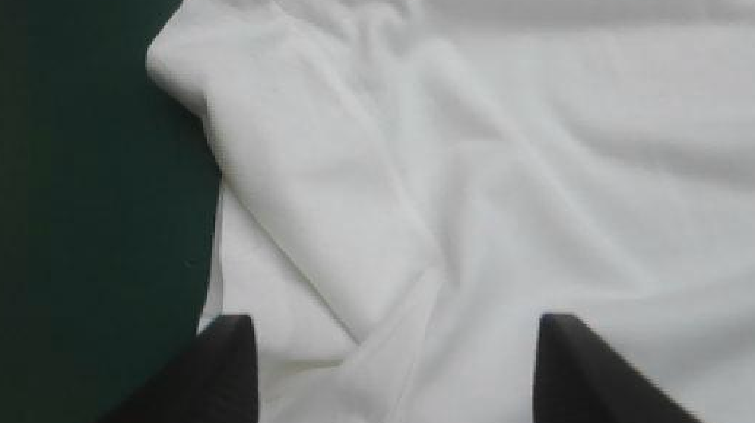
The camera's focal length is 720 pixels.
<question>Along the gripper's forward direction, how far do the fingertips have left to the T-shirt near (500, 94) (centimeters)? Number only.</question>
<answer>17.2</answer>
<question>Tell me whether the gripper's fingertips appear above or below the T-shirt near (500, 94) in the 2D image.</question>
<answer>below</answer>
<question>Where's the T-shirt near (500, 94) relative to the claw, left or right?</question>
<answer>right</answer>
